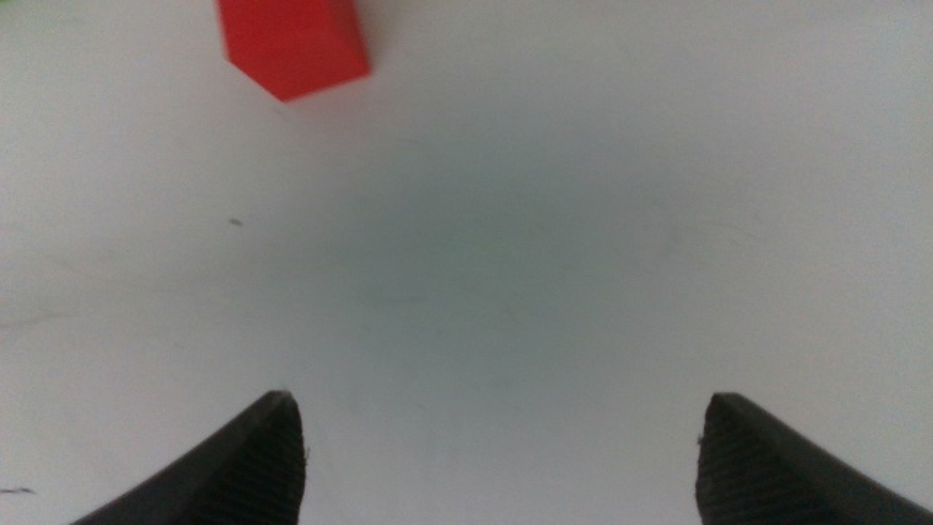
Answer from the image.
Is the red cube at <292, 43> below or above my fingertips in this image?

above

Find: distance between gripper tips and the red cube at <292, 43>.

230 millimeters

